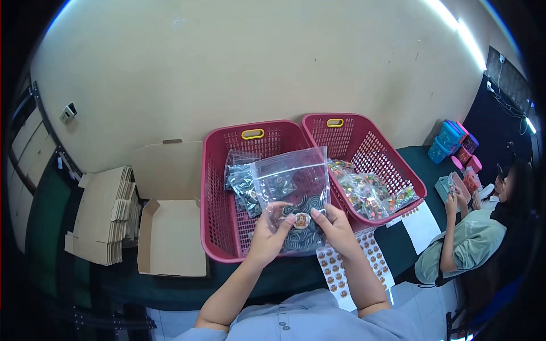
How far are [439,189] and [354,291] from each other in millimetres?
1237

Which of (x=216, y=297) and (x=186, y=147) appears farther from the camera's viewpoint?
(x=186, y=147)

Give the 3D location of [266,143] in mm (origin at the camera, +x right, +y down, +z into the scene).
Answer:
(-46, -142, 831)

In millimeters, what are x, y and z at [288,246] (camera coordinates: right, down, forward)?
(25, 149, 334)

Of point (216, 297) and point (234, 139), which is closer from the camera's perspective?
point (216, 297)

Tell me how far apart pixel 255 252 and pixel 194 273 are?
0.403 meters

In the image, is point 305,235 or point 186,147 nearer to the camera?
point 305,235

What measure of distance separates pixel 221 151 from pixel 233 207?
274 millimetres

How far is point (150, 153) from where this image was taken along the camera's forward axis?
675mm

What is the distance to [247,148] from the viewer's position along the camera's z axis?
82.3 centimetres

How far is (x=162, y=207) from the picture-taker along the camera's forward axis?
72.8 cm

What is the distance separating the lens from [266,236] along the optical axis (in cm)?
30.1

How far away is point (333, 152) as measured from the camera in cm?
97.4

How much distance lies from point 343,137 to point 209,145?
695mm

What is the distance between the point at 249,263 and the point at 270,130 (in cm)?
61.8

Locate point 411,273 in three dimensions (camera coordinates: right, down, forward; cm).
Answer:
(71.7, 53.1, 59.4)

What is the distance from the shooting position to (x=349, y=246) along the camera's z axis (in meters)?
0.289

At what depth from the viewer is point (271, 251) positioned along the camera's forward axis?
0.299 meters

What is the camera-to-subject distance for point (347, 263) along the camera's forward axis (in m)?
0.300

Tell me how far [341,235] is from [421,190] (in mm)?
550

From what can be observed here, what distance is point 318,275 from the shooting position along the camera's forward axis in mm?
661
